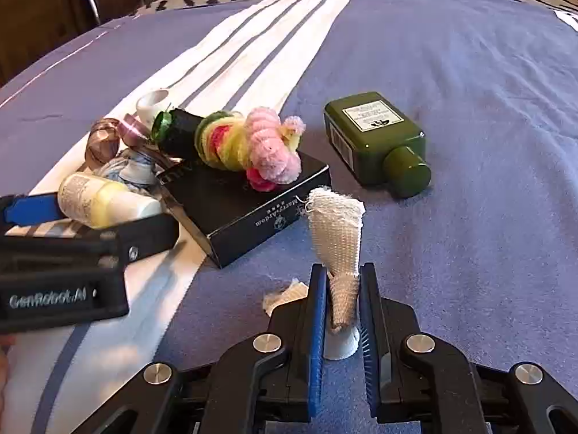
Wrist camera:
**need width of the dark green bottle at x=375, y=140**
Approximately 4.3cm.

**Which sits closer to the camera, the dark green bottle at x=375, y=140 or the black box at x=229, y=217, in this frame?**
The black box is the nearer one.

